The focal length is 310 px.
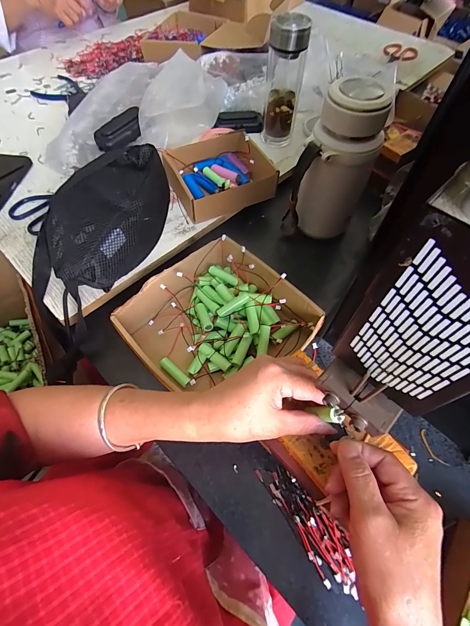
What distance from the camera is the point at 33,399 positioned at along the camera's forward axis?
0.29 m

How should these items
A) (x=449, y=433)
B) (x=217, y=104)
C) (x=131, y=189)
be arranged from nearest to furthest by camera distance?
1. (x=449, y=433)
2. (x=131, y=189)
3. (x=217, y=104)

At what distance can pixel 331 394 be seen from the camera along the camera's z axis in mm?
226

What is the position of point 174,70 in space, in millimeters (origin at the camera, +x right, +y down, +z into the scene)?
(-107, -427, 546)

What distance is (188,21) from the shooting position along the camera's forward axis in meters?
0.82

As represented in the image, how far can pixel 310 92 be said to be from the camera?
0.70 metres

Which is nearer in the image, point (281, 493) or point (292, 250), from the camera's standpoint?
point (281, 493)

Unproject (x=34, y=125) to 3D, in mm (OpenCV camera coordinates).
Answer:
(-441, -413, 682)

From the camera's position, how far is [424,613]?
0.18 metres

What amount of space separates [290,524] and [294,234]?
0.43 metres

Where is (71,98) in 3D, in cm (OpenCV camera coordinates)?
(-36.9, -48.5, 70.2)

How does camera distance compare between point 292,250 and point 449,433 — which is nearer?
point 449,433

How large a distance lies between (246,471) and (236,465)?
1.4 cm

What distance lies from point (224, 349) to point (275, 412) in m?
0.17

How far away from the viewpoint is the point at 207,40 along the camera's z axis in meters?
0.73

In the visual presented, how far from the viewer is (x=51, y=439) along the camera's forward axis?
275 mm

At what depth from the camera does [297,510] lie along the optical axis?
33.7 centimetres

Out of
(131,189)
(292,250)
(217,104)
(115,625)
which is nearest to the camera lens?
(115,625)

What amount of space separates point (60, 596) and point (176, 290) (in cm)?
34.8

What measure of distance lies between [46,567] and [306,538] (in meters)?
0.25

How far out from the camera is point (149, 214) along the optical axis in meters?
0.45

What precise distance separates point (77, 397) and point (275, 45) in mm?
590

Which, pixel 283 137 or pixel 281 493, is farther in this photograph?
pixel 283 137
